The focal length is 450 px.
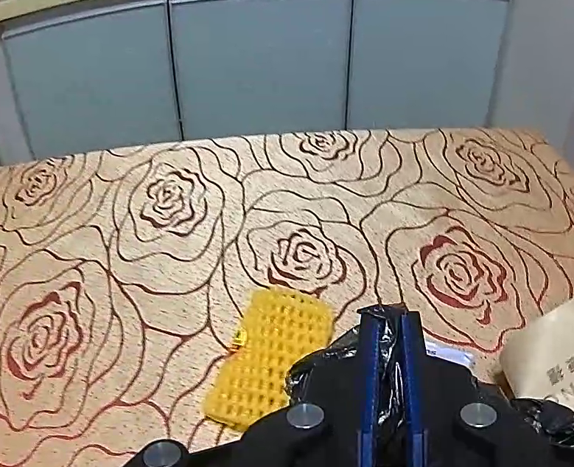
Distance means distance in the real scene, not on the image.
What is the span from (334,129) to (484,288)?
787 mm

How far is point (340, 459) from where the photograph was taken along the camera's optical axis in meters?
0.07

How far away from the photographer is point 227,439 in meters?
0.19

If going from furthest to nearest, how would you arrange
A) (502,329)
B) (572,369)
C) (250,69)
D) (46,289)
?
(250,69)
(46,289)
(502,329)
(572,369)

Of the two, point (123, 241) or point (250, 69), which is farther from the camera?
point (250, 69)

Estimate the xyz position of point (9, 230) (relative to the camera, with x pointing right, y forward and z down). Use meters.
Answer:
(-0.226, 0.318, 0.000)

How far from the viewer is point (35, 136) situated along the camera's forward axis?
87.3 cm

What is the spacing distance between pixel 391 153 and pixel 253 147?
11.7 cm

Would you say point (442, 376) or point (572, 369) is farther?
point (572, 369)

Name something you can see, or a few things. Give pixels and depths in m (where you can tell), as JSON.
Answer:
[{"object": "crumpled black plastic bag", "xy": [561, 425], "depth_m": 0.099}, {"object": "rose-patterned table", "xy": [90, 318], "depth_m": 0.250}, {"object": "yellow foam net", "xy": [270, 355]}]

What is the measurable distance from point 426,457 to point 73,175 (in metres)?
0.38

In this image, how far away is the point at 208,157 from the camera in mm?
373

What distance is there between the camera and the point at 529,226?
29.3 cm

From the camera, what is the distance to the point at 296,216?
0.31 metres

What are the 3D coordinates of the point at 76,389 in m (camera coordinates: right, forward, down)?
(-0.115, 0.214, 0.081)

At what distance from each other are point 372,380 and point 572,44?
2.920 feet

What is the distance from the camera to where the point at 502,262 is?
0.877 feet

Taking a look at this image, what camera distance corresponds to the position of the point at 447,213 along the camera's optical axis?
0.31 metres
